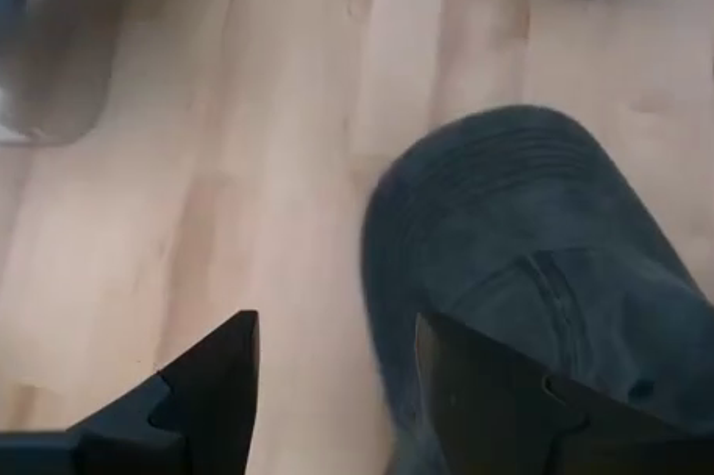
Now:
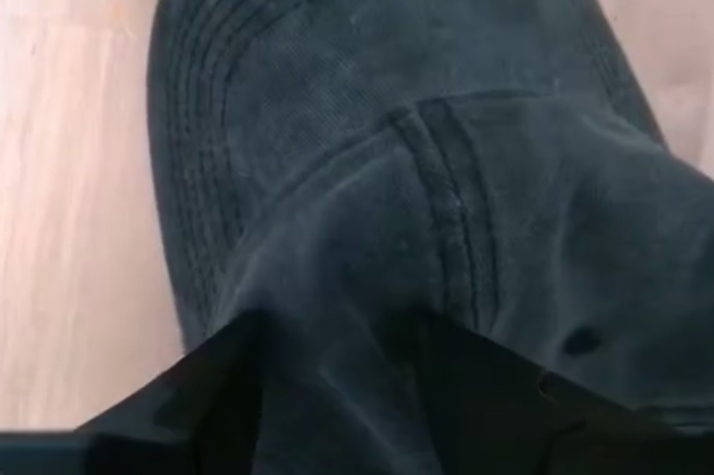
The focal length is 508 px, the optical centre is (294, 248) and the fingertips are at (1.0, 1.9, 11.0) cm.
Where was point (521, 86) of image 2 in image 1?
[588, 244]
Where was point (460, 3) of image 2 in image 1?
[552, 202]
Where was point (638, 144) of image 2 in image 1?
[656, 276]
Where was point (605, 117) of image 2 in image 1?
[639, 260]
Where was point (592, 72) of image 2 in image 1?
[633, 235]
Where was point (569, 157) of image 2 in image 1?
[618, 282]
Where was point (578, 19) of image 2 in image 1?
[622, 206]
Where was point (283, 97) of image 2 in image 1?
[456, 251]
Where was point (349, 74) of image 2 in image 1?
[493, 238]
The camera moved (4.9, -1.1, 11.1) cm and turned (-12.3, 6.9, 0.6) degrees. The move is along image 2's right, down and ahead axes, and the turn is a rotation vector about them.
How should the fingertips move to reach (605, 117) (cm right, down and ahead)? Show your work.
Same point in image 1: (639, 260)
Lens distortion: too large to triangulate
Estimated depth ≈ 11.7 cm
Right of the camera = (x - centre x) * depth / focal length = (605 - 294) * 11.7 / 508 = 7.2 cm
Down from the camera = (y - centre y) * depth / focal length = (117 - 248) * 11.7 / 508 = -3.0 cm
From the fingertips = (right, down, depth) - fingertips = (7.2, -3.0, 11.7) - (1.0, 1.9, 11.0) = (6.2, -4.9, 0.7) cm
Between the fingers? no
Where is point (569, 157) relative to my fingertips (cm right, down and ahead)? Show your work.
Same point in image 1: (618, 282)
Lens distortion: small, but the shift is too small to rely on once the turn is undone
Estimated depth ≈ 10.2 cm
Right of the camera = (x - centre x) * depth / focal length = (569 - 294) * 10.2 / 508 = 5.5 cm
Down from the camera = (y - centre y) * depth / focal length = (157 - 248) * 10.2 / 508 = -1.8 cm
From the fingertips = (right, down, depth) - fingertips = (5.5, -1.8, 10.2) - (1.0, 1.9, 11.0) = (4.5, -3.7, -0.8) cm
Between the fingers? no
